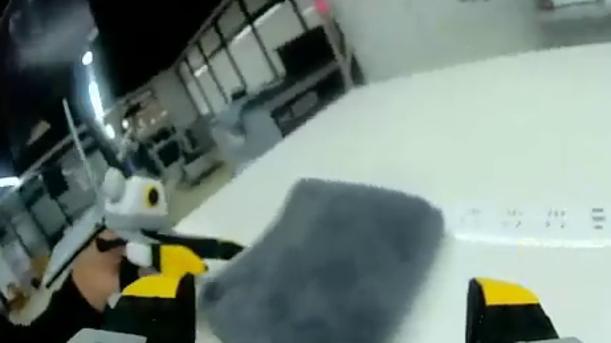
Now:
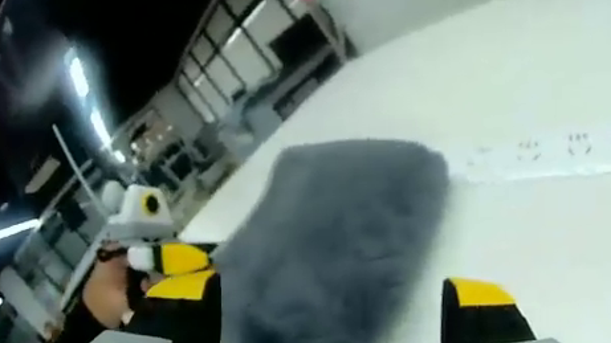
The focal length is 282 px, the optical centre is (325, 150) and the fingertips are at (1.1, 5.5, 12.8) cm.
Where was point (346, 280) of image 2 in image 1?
[349, 311]
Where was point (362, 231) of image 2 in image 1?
[365, 269]
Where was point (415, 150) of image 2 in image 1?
[419, 203]
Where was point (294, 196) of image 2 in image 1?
[305, 226]
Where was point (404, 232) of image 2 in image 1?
[403, 276]
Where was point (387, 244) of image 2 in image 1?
[387, 284]
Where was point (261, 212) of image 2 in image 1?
[274, 235]
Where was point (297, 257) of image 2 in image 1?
[305, 282]
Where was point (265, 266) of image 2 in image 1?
[276, 286]
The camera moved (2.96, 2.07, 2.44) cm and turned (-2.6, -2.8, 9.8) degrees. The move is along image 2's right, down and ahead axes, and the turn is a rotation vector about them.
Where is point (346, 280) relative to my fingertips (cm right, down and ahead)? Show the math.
Match in image 1: (349, 311)
Lens distortion: too large to triangulate
Estimated depth ≈ 13.9 cm
Right of the camera ≈ 1.1 cm
Down from the camera ≈ 6.9 cm
From the fingertips = (right, down, depth) − fingertips = (1.1, 6.9, 13.9) − (1.1, 5.5, 12.8) = (0.0, 1.4, 1.1) cm
Would the fingertips close on that exact spot? maybe
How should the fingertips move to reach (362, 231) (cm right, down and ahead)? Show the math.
Match in image 1: (365, 269)
Lens distortion: too large to triangulate
Estimated depth ≈ 16.0 cm
Right of the camera = (x − centre x) × depth / focal length = (362 − 325) × 16.0 / 282 = 2.1 cm
Down from the camera = (y − centre y) × depth / focal length = (231 − 150) × 16.0 / 282 = 4.6 cm
From the fingertips = (right, down, depth) − fingertips = (2.1, 4.6, 16.0) − (1.1, 5.5, 12.8) = (1.0, -0.9, 3.2) cm
Would the fingertips close on that exact spot? no
